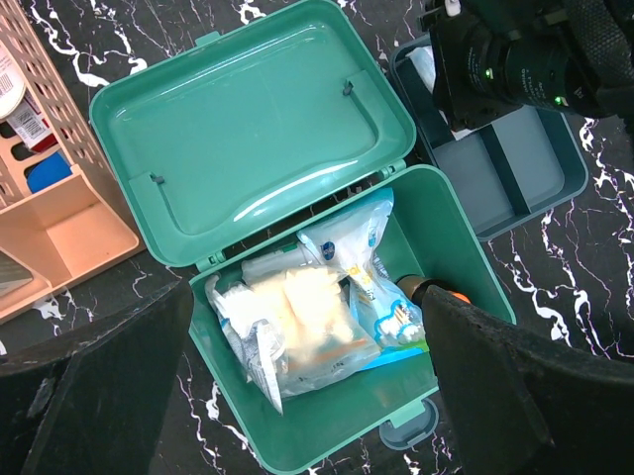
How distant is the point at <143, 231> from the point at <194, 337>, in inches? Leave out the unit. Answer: 3.3
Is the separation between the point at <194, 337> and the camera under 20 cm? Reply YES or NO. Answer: NO.
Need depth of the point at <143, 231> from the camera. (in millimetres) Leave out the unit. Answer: 273
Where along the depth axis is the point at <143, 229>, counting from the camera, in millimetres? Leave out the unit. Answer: 274
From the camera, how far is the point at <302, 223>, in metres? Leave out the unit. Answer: 0.272
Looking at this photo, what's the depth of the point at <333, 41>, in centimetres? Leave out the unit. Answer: 32.7
